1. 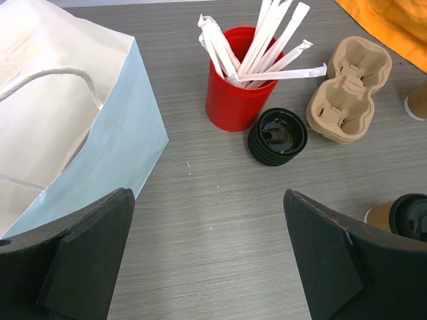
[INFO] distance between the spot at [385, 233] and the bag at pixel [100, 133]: 20.6 cm.
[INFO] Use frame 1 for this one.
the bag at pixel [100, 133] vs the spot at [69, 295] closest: The spot at [69, 295].
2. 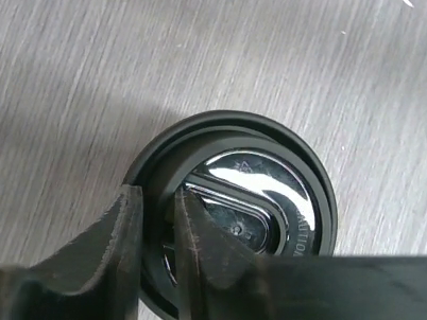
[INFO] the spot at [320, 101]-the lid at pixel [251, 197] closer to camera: The lid at pixel [251, 197].
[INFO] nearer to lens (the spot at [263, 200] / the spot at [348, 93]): The spot at [263, 200].
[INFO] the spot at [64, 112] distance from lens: 23.1 cm.
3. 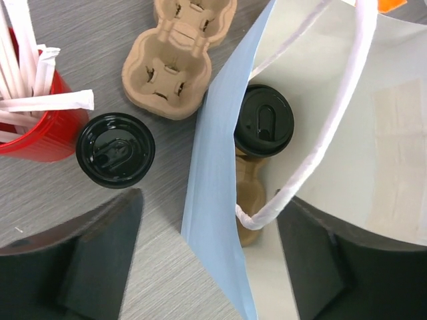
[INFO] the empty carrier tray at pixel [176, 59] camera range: 35.8 cm.
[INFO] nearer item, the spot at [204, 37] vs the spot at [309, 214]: The spot at [309, 214].
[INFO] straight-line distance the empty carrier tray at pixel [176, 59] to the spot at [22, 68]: 18.4 cm.
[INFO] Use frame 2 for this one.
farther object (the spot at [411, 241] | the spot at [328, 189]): The spot at [411, 241].
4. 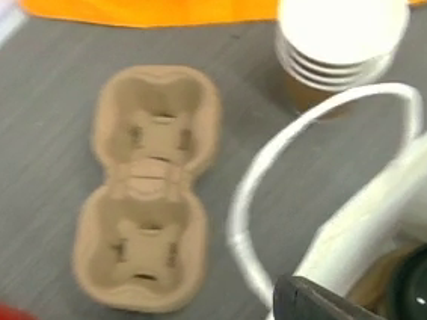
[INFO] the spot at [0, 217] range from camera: 55.6 cm.
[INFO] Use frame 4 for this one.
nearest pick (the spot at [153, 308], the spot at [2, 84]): The spot at [153, 308].
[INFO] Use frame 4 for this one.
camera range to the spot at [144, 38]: 62.2 cm.
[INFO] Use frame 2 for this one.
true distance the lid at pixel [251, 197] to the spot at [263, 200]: 0.5 cm.
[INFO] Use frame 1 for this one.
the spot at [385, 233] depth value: 8.2 cm.
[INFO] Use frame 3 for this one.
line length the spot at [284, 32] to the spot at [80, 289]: 21.0 cm.
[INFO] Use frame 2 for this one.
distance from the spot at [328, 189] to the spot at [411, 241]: 16.9 cm.
